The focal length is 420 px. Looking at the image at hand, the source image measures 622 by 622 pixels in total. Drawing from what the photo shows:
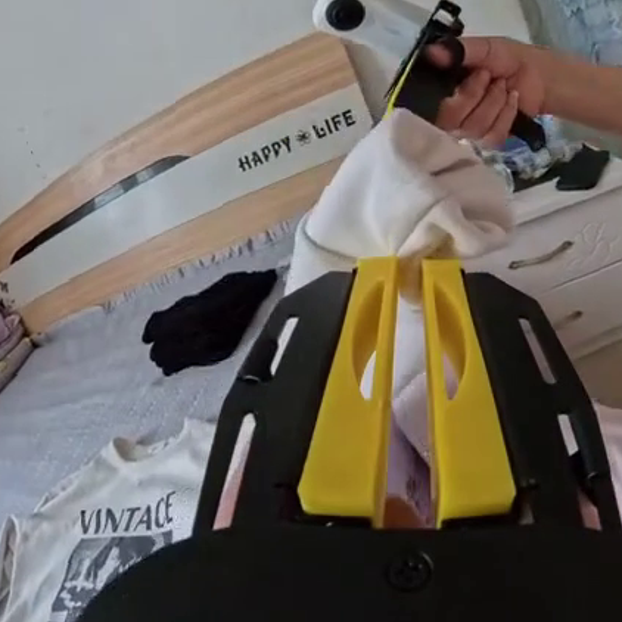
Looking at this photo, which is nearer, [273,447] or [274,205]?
[273,447]

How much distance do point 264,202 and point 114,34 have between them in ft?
2.345

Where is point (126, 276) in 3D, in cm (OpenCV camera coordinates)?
(-63.4, -9.9, 138.2)

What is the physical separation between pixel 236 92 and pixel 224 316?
2.006 feet

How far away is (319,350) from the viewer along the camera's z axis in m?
0.093

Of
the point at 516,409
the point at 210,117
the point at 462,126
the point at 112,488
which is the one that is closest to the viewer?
the point at 516,409

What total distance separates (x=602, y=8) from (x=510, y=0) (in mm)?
329

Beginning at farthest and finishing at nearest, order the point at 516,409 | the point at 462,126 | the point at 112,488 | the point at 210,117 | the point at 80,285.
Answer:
the point at 80,285 > the point at 210,117 > the point at 112,488 > the point at 462,126 > the point at 516,409

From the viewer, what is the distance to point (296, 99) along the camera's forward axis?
1.013m

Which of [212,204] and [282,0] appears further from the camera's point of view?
[212,204]

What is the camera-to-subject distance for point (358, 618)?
47mm

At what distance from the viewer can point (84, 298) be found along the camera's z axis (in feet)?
4.840

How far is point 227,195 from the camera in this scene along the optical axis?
1.178 meters

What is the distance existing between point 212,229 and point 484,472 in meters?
1.238

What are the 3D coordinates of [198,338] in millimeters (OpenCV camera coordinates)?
(-232, 58, 862)

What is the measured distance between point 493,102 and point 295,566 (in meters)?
0.287

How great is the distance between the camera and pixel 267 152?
3.597ft

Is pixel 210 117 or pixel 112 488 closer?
pixel 112 488

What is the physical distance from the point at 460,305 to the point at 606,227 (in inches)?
37.56

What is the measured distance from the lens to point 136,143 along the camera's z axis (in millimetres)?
1176

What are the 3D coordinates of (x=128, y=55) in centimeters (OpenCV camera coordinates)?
(-58.9, -71.7, 106.1)

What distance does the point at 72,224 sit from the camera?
135.5cm

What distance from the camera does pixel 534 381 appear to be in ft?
0.250
